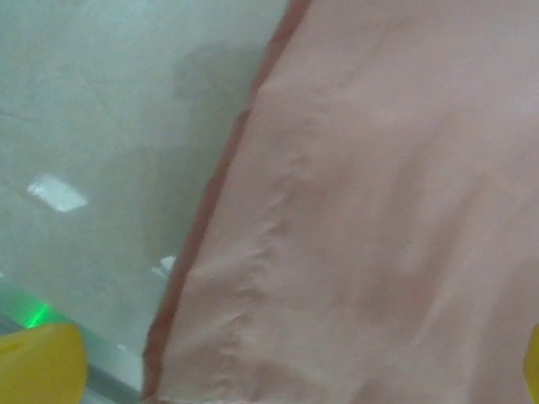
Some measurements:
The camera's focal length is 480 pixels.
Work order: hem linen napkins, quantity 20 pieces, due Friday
<question>Compute the depth of the point @ [466, 144] in camera coordinates. No need to be exact.</question>
<answer>Around 156 mm</answer>
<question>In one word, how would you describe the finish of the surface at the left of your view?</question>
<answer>Shiny</answer>
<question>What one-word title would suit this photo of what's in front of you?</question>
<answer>Fabric</answer>
<question>If the gripper were to line up with the point @ [466, 144], would it shift left or right?</question>
<answer>Right</answer>
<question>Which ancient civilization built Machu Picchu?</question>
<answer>Machu Picchu was built by the Inca civilization.</answer>
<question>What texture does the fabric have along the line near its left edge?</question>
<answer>Small puckers and wrinkles</answer>
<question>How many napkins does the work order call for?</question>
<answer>20 pieces</answer>
